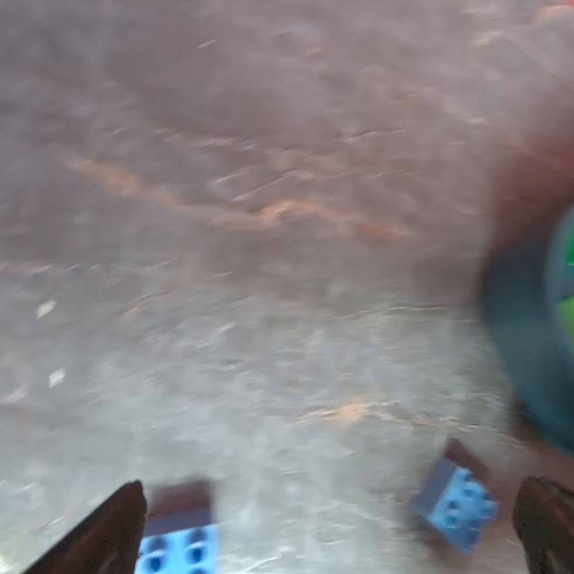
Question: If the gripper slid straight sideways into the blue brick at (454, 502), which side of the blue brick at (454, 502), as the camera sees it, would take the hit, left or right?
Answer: Left.

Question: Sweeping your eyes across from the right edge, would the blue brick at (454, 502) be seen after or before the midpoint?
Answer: Before.

